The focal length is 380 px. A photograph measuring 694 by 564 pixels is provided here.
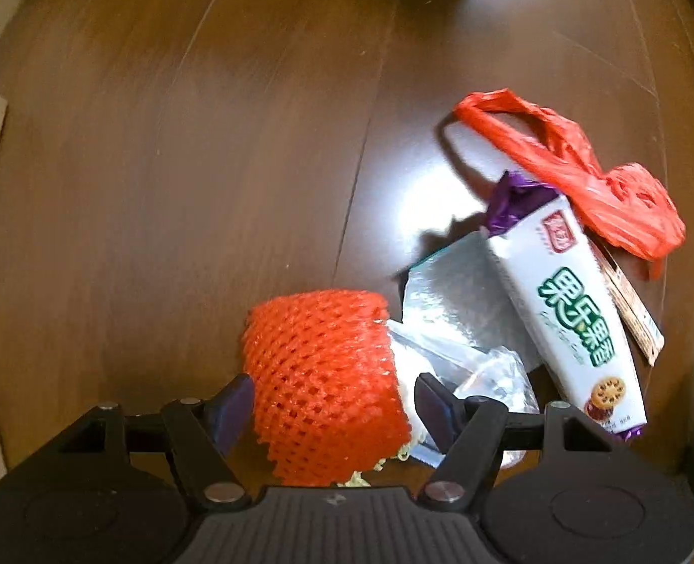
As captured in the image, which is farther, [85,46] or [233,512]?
[85,46]

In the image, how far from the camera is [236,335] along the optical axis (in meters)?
0.22

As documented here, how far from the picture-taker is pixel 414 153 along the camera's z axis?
0.756 ft

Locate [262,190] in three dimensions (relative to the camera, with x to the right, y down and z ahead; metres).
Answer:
(-0.051, -0.057, 0.222)

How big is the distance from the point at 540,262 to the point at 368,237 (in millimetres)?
103

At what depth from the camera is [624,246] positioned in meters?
0.18

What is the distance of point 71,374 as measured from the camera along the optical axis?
0.21 meters

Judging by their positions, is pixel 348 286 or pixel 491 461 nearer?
pixel 491 461

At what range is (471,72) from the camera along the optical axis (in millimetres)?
237

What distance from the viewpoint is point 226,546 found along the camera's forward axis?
0.04 m

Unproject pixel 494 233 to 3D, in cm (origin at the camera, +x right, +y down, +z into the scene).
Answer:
(6.9, -2.3, 16.4)

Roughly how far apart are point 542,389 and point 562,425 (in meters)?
0.17

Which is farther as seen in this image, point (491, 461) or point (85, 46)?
point (85, 46)

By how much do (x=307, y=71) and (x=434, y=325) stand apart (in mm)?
187

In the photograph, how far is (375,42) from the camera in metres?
0.23

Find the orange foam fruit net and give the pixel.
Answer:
(321, 384)

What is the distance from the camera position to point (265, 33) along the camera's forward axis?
226mm

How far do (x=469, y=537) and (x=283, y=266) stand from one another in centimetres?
19.0
